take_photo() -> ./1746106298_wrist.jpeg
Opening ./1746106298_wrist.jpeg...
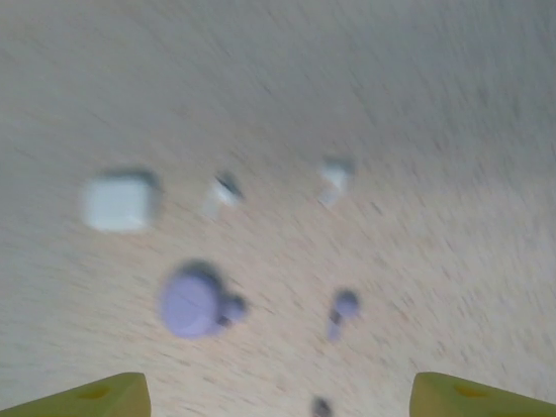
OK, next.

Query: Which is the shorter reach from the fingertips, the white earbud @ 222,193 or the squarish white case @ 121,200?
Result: the white earbud
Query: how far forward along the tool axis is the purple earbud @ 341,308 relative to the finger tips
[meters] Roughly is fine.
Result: 0.16m
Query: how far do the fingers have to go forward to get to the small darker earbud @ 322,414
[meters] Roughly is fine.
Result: 0.12m
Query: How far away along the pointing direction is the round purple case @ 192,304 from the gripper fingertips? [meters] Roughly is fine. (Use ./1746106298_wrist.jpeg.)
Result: 0.16m
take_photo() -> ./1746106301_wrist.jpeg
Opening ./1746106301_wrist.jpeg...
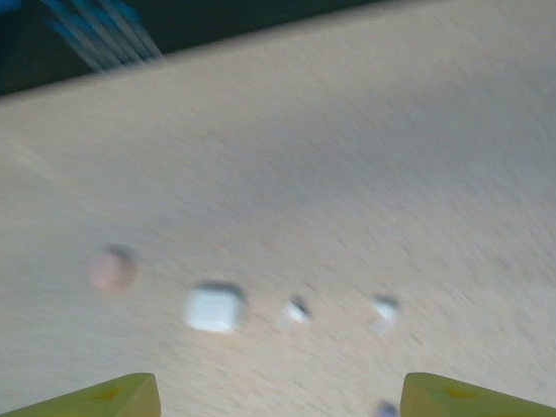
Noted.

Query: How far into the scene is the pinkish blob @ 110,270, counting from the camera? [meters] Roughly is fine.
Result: 0.47m
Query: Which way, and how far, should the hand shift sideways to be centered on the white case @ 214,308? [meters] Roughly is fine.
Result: 0.06m to the left
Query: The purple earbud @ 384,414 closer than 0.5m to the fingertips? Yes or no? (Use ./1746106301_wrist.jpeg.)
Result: yes
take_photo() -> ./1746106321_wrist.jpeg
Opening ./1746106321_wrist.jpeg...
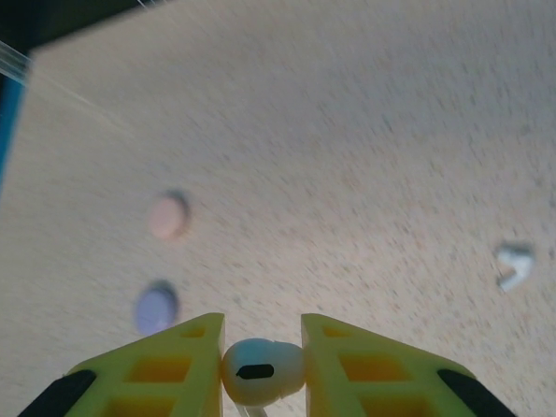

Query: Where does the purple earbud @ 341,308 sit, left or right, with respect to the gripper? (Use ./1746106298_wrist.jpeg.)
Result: right
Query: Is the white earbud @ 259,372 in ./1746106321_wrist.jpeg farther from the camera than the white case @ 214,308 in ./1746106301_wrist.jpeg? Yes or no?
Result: no
